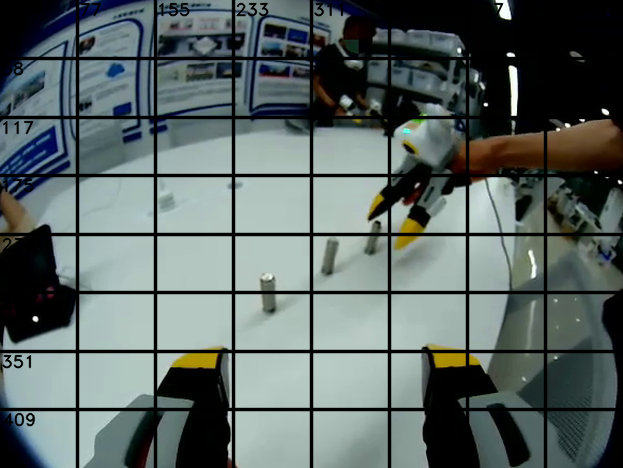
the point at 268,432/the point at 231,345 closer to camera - The point at 268,432
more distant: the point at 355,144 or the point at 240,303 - The point at 355,144
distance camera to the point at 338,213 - 44.4 cm
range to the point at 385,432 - 14.0 cm
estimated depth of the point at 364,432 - 14.2 cm
